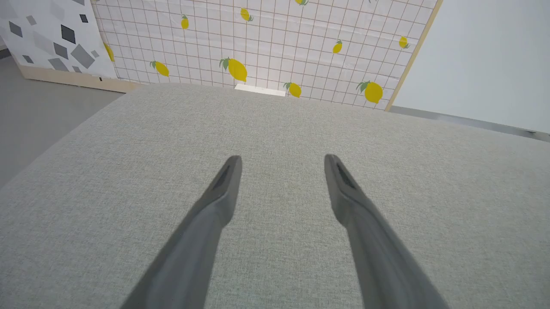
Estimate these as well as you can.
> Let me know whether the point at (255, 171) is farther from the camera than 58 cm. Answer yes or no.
No
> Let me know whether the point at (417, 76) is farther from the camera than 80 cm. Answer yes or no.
Yes
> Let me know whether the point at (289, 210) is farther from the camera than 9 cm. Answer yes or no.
Yes
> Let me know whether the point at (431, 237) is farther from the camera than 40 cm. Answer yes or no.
No
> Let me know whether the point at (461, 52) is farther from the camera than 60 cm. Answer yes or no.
Yes
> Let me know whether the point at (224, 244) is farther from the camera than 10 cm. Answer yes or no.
Yes
